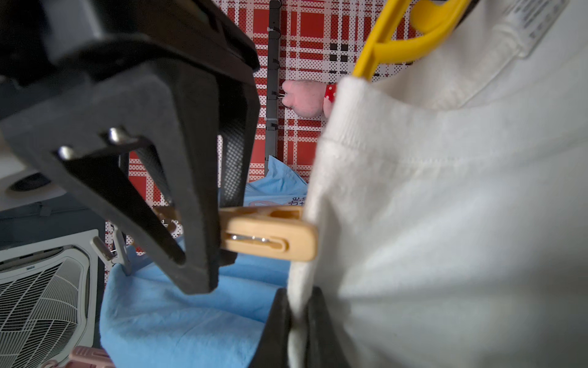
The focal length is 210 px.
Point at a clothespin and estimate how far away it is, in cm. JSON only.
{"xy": [270, 234], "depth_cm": 7.5}
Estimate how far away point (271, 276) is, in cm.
25.4
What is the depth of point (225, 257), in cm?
8.8
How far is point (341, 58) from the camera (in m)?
0.633
